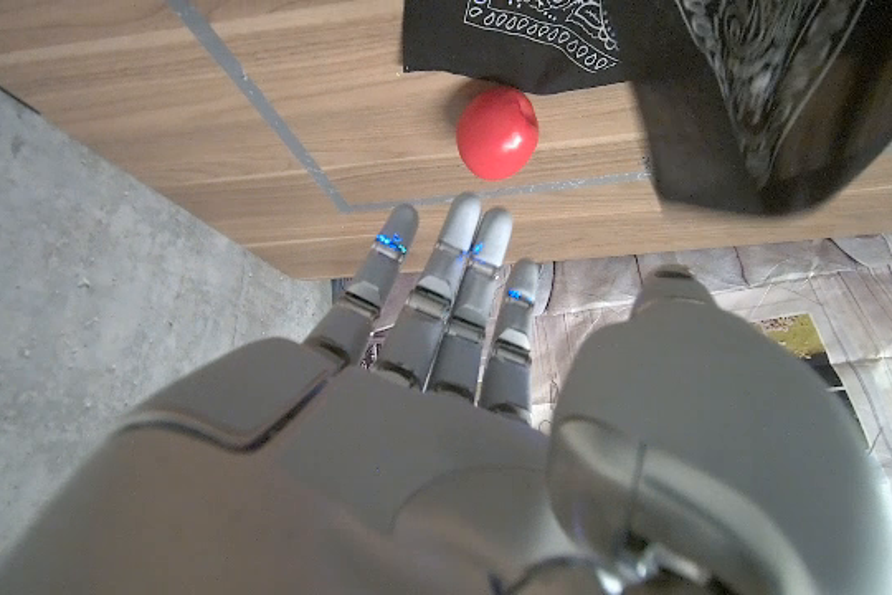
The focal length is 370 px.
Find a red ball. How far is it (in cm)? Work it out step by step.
Location: (496, 129)
Edge pixels: (455, 133), (539, 133)
Apparent span = 539 − 455 = 84 px
True span ≈ 7.9 cm
Depth = focal length × true span ÷ apparent span = 370 × 7.9 ÷ 84 = 34.8 cm
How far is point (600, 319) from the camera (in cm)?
72.8
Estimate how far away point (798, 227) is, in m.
0.655
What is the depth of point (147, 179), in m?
0.463
